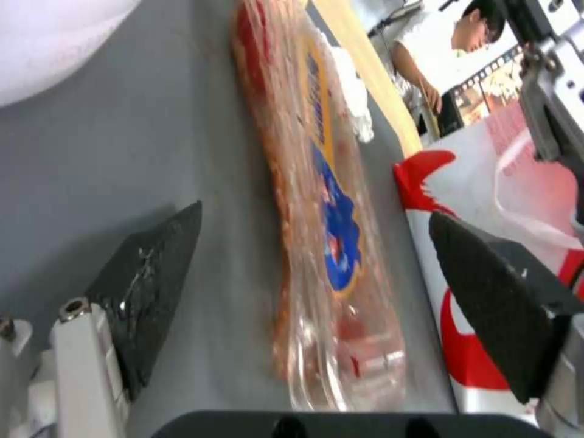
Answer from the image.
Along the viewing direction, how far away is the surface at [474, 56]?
186.3 centimetres
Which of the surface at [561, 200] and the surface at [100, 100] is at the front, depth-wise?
the surface at [100, 100]
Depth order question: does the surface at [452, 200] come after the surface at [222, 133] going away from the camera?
yes
